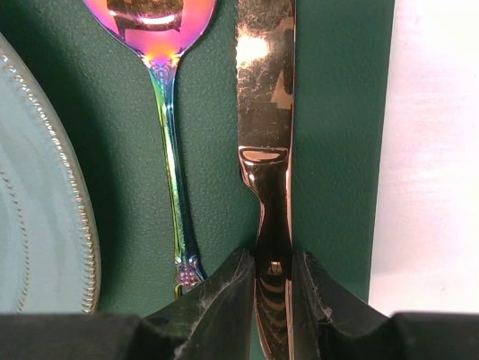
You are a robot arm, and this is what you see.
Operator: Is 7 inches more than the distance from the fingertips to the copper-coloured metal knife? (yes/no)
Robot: yes
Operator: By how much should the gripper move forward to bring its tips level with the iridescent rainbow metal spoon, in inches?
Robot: Around 1.1 inches to go.
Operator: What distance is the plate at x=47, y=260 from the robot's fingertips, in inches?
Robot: The gap is 3.4 inches.
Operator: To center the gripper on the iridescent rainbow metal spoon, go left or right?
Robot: Easy: left.
